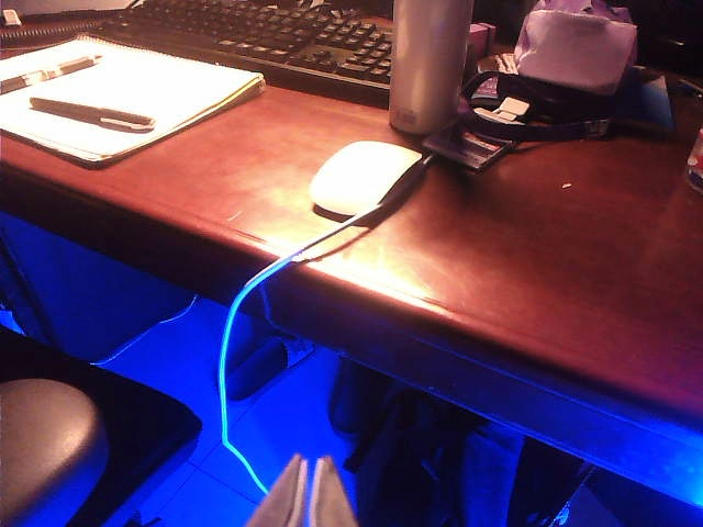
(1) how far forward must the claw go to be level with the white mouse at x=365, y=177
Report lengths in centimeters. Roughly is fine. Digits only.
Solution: 30
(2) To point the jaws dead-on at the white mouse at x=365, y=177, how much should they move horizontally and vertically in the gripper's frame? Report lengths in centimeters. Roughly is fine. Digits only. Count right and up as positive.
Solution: (1, -5)
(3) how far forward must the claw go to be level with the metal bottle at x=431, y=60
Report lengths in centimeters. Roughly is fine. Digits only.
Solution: 39
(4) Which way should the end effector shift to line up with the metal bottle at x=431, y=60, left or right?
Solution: right
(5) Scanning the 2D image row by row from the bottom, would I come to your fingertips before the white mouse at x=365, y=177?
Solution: yes
